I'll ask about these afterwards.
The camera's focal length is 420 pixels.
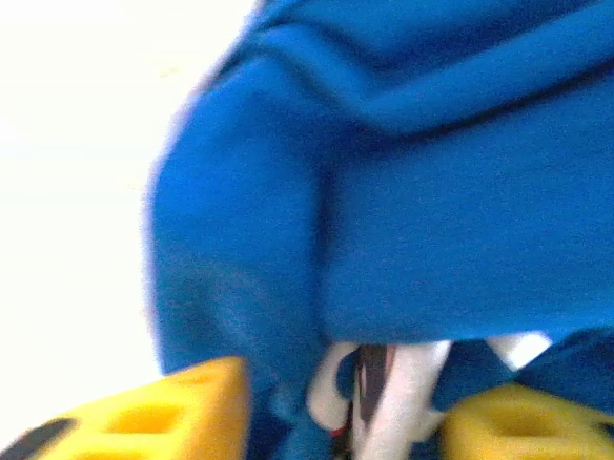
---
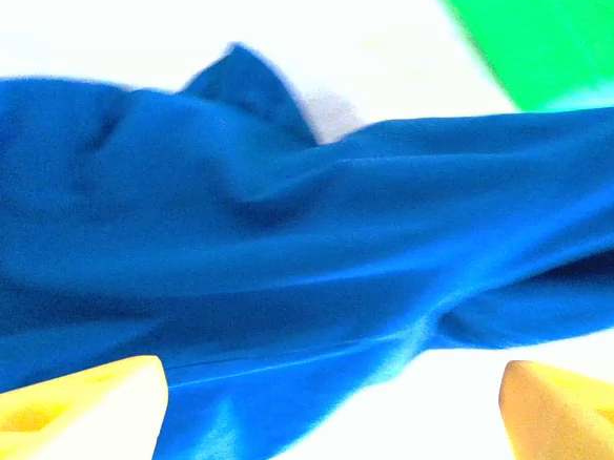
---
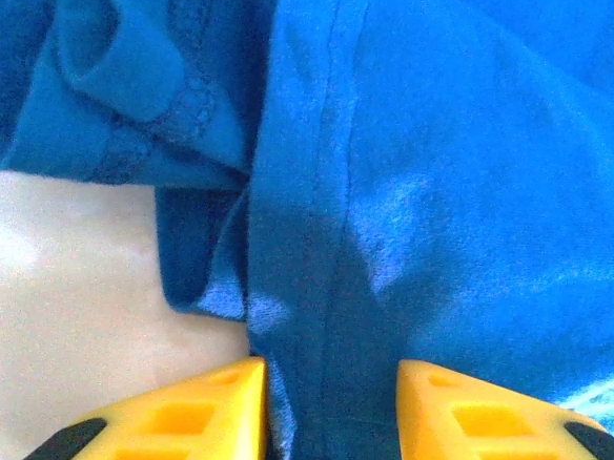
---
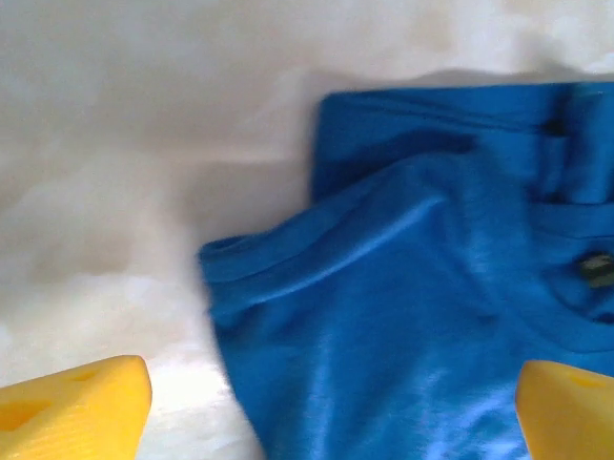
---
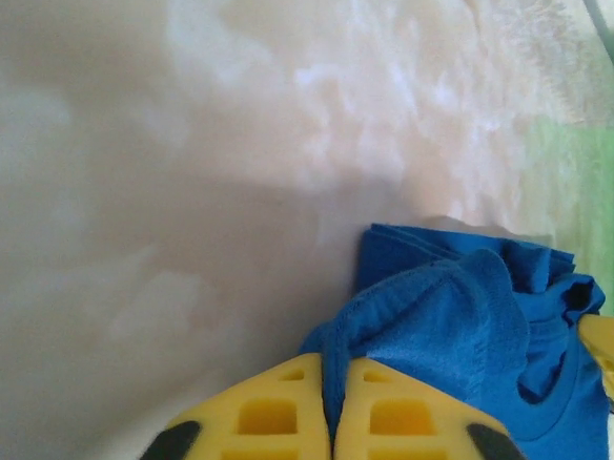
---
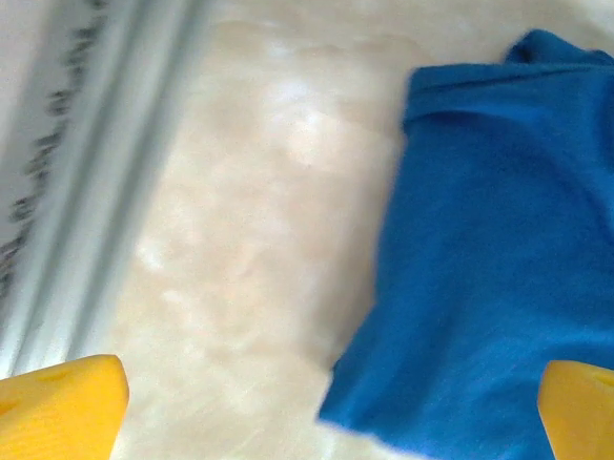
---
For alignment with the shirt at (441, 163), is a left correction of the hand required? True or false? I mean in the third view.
False

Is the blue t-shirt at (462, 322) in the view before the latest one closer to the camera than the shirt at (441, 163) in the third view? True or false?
False

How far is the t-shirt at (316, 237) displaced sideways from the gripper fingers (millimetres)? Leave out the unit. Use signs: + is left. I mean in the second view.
+7

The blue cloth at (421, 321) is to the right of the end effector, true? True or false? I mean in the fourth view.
True

